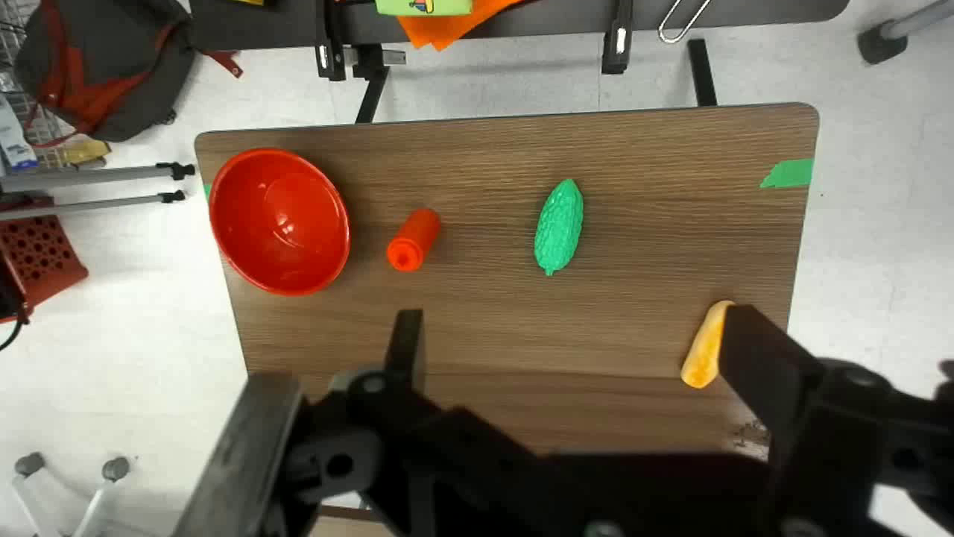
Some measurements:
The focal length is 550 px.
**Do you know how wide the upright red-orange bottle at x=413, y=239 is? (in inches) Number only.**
1.4

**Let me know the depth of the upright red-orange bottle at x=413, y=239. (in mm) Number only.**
519

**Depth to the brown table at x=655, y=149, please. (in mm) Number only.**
524

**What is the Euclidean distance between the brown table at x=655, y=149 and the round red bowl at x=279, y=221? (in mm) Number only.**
407

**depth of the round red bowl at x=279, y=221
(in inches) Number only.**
24.1

